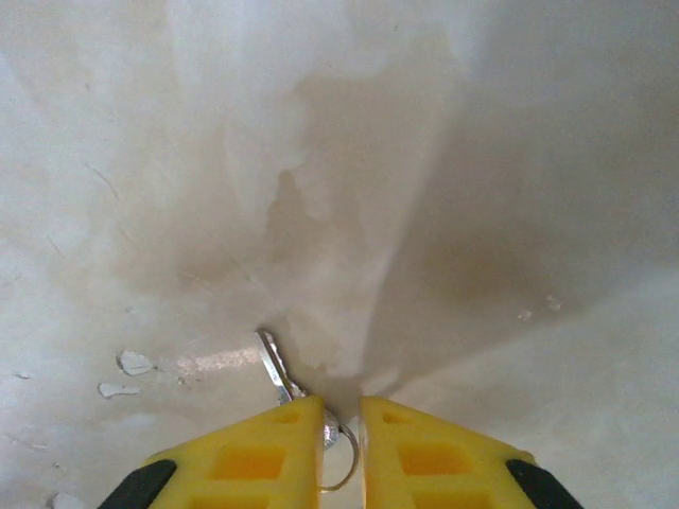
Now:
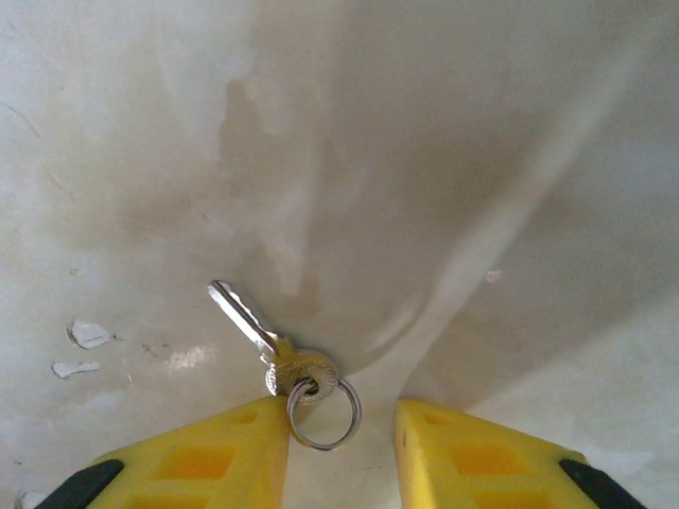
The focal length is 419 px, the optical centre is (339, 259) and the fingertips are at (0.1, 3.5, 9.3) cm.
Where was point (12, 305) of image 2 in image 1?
[72, 333]
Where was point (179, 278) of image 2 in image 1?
[218, 323]
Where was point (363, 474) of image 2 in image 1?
out of view
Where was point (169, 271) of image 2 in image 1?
[210, 318]
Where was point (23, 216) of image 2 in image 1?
[94, 261]
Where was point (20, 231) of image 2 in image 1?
[89, 273]
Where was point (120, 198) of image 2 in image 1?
[177, 254]
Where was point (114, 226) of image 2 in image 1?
[169, 276]
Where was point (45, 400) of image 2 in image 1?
[88, 414]
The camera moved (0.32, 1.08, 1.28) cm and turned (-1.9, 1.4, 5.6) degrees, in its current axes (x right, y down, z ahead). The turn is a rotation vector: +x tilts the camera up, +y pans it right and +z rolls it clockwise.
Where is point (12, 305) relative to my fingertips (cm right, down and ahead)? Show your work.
In image 1: (72, 333)
Lens distortion: small
With the camera's turn undone = (72, 333) rotated by (1.9, -1.4, -5.6) degrees = (67, 346)
Shift in x = 67 - 12 = 55 px
Pixels from centre = 67 - 339 = -272 px
Depth = (focal length * move right - pixels from centre * move ahead) / shift = (419 * 0.32 - (-272) * 1.28) / 55 = (134.08 - (-348.16)) / 55 = 482.24 / 55 = 8.8 cm
Right of the camera ≈ -7.0 cm
Down from the camera ≈ 1.0 cm
From the fingertips = (right, down, depth) - fingertips = (-7.0, 1.0, 8.8) - (0.1, 3.5, 9.3) = (-7.1, -2.5, -0.5) cm
If I closed now, would that point be between the fingertips? no
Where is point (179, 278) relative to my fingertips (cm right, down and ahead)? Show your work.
In image 1: (218, 323)
Lens distortion: small
With the camera's turn undone = (218, 323) rotated by (1.9, -1.4, -5.6) degrees = (214, 321)
Shift in y = 321 - 278 = 43 px
Pixels from centre = 321 - 259 = 62 px
Depth = (focal length * move down - pixels from centre * move ahead) / shift = (419 * 1.08 - 62 * 1.28) / 43 = (452.52 - 79.36) / 43 = 373.16 / 43 = 8.7 cm
Right of the camera = (x - centre x) * depth / focal length = (179 - 339) * 8.7 / 419 = -3.3 cm
Down from the camera = (y - centre y) * depth / focal length = (278 - 259) * 8.7 / 419 = 0.4 cm
From the fingertips = (right, down, depth) - fingertips = (-3.3, 0.4, 8.7) - (0.1, 3.5, 9.3) = (-3.4, -3.1, -0.6) cm
If I closed now, would that point be between the fingertips? no
